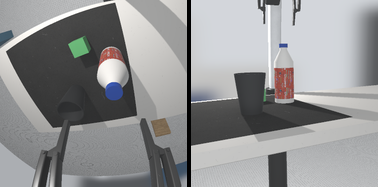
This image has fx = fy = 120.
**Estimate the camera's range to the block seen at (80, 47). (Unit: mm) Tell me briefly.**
Maybe 311 millimeters.

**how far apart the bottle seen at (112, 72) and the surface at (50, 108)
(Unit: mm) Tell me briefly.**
Straight line: 401 millimeters.

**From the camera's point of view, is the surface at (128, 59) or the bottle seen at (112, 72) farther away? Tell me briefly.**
The surface at (128, 59) is deeper.

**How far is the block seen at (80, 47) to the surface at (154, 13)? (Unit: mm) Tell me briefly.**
Just about 243 millimeters.

